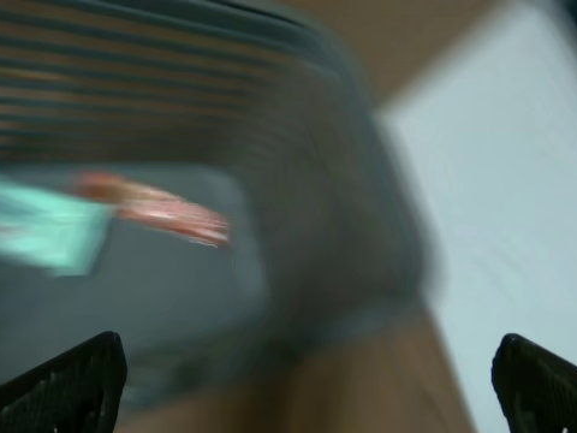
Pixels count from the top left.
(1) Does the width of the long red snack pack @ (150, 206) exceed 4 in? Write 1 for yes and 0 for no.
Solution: 0
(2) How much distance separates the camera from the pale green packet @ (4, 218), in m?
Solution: roughly 0.373 m
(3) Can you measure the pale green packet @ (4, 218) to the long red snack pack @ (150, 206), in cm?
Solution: roughly 14.2 cm
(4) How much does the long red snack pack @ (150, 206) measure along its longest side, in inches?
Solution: roughly 7.1 in
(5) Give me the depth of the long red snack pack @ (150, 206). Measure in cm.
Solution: roughly 46.7 cm
